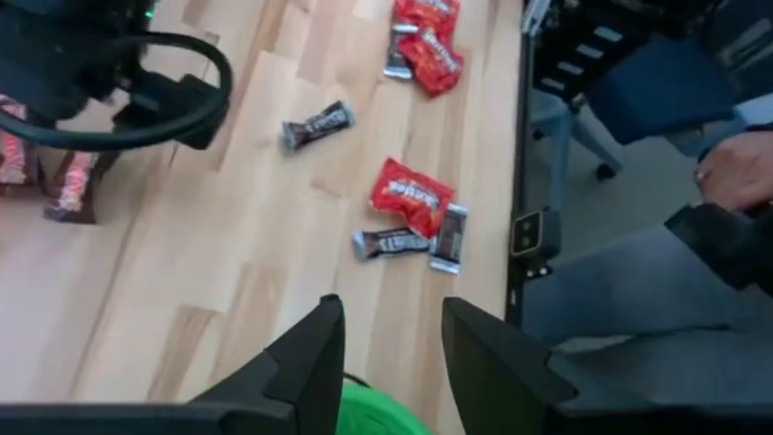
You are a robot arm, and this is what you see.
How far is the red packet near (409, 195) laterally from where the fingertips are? It's 4.4 centimetres to the right.
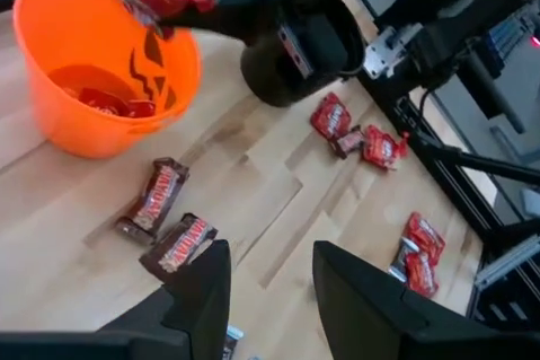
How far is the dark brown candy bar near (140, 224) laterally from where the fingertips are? It's 10.7 centimetres to the left.
